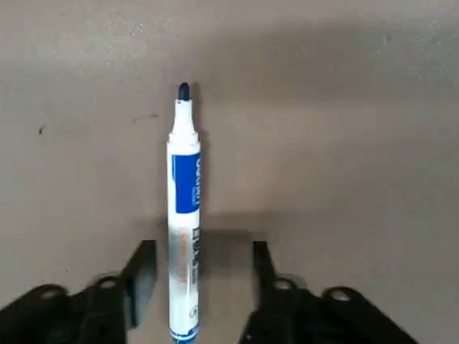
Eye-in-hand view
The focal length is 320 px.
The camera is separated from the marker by 143 mm.
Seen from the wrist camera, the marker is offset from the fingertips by 8 mm to the left.
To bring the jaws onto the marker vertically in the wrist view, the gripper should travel 24 mm up.
